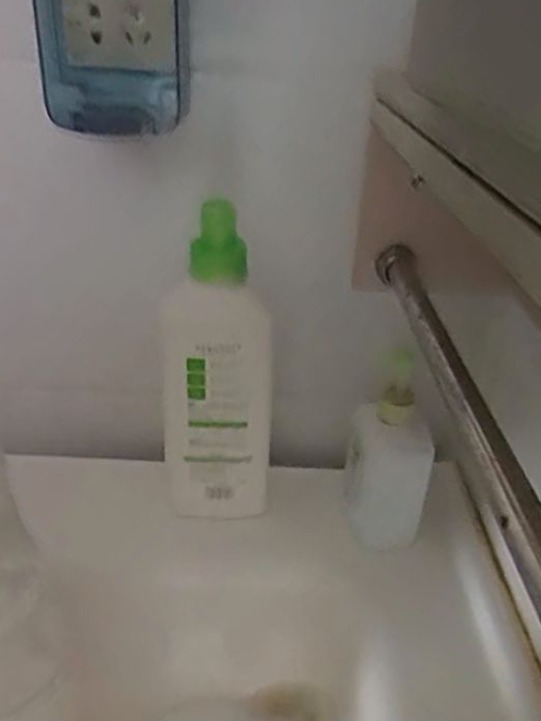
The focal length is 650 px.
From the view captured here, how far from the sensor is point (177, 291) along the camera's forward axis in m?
0.530

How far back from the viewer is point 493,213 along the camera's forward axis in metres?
0.221

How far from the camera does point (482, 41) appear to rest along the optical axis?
25.2 cm

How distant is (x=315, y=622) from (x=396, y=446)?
0.554 feet

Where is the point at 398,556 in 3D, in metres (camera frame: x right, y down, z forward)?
(0.115, 0.177, 0.564)

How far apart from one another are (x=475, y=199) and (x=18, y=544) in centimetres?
26.5

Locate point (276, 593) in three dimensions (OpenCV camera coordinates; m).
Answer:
(0.006, 0.212, 0.567)

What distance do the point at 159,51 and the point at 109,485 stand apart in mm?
390

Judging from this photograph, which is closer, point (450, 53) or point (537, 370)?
point (450, 53)

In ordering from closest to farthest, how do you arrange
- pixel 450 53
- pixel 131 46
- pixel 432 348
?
pixel 450 53 → pixel 432 348 → pixel 131 46

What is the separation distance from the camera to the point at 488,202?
0.736 feet

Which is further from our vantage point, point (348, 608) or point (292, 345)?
point (292, 345)

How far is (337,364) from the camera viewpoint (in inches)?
24.45

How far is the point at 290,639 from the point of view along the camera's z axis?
543 mm

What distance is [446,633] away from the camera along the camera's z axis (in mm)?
499

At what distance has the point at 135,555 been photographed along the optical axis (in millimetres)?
627

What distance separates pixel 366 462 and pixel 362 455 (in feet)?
0.036

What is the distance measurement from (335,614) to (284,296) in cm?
30.6

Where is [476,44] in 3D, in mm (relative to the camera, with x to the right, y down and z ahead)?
(75, -112, 259)

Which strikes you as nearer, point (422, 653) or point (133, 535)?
point (422, 653)

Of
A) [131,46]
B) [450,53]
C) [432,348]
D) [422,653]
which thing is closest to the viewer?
[450,53]

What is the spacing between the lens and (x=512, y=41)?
21.9 centimetres

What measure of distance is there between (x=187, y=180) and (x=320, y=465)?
0.318 metres
